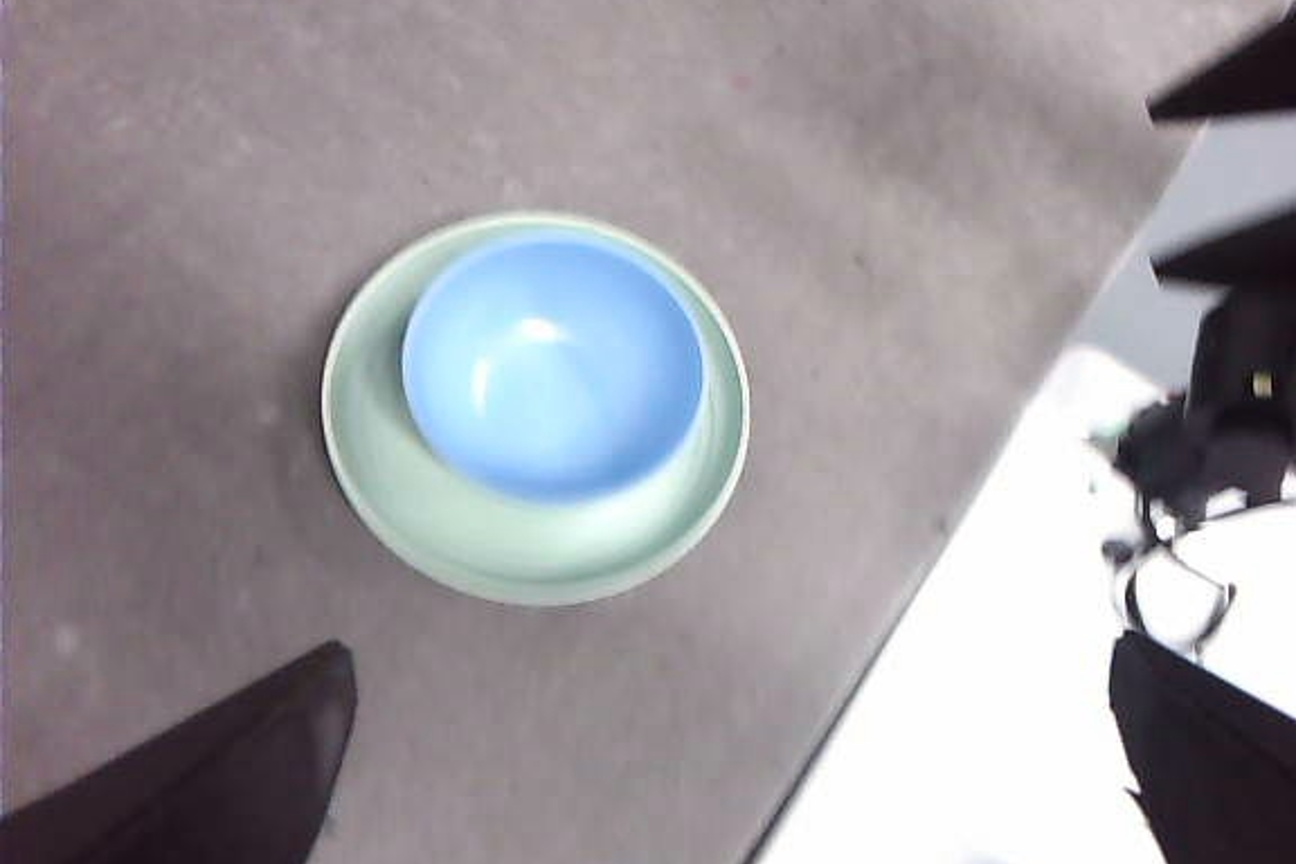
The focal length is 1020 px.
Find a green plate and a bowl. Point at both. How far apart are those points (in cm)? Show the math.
Green plate: pixel (478, 541), depth ≈ 47.4 cm
Bowl: pixel (552, 356), depth ≈ 51.7 cm
Offset in the image plane ≈ 9.2 cm
Depth offset = 51.7 - 47.4 = 4.3 cm
Straight-line distance = sqrt(offset in the image plane^2 + depth offset^2) = sqrt(9.2^2 + 4.3^2) = 10.2 cm
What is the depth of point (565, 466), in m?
0.494
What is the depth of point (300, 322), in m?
0.498
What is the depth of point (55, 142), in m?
0.500
